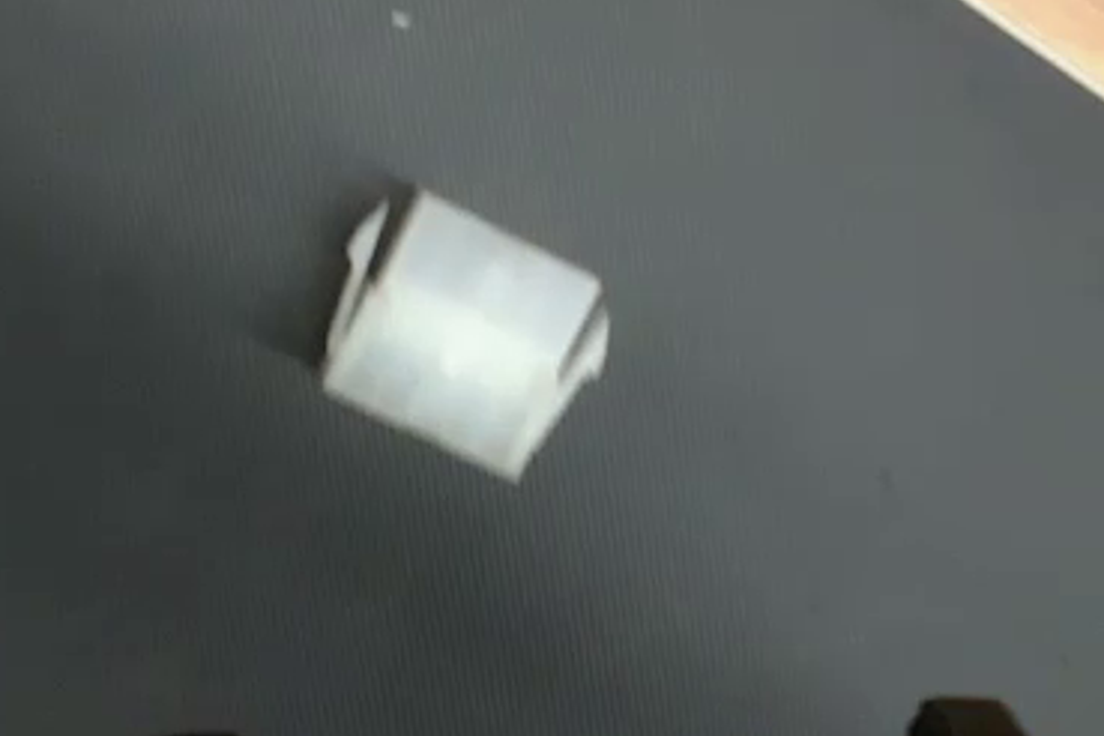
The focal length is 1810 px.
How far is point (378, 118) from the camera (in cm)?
21.3
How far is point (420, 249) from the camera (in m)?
0.211
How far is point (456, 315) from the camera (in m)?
0.211
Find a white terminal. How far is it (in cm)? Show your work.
Pixel: (459, 333)
Edges: (345, 276), (575, 391)
Apparent size = √((575 − 345)² + (391 − 276)²) = 257 px
True size ≈ 3.0 cm
Distance from the camera = focal length × true size / apparent size = 1810 × 3.0 / 257 = 21.1 cm
